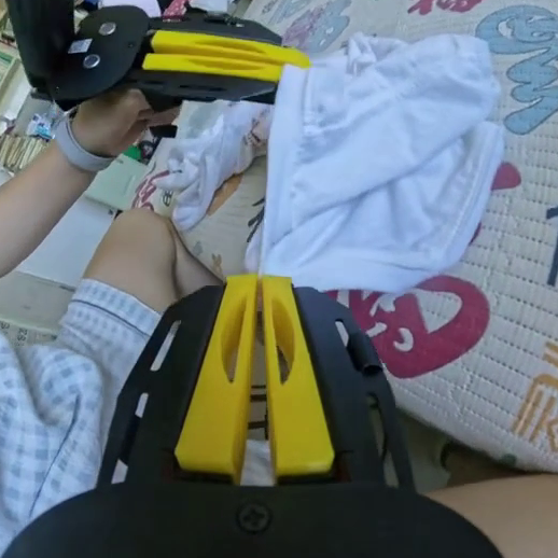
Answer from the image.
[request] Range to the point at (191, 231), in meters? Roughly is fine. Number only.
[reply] 0.54
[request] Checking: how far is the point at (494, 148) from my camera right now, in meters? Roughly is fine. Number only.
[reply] 0.19
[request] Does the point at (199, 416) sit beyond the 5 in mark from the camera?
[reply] nope
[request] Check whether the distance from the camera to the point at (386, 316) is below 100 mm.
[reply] nope
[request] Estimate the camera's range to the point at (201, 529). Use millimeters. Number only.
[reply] 41
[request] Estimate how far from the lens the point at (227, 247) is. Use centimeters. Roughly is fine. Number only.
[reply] 44
